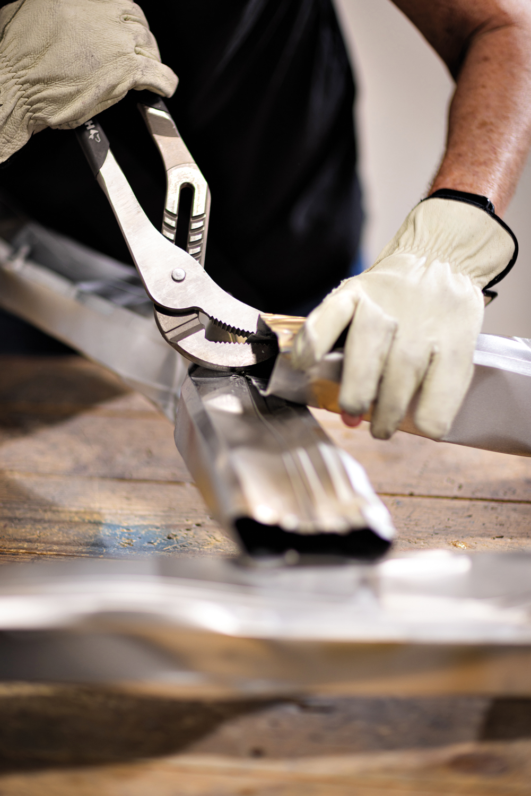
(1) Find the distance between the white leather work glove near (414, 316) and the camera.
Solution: 43.4 cm
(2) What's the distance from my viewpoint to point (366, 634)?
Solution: 31.1 cm
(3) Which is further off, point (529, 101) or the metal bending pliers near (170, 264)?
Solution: point (529, 101)
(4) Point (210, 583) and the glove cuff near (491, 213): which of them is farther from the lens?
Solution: the glove cuff near (491, 213)
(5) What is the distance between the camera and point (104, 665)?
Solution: 33.7 cm
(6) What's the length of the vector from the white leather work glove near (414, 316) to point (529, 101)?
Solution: 33.8 cm
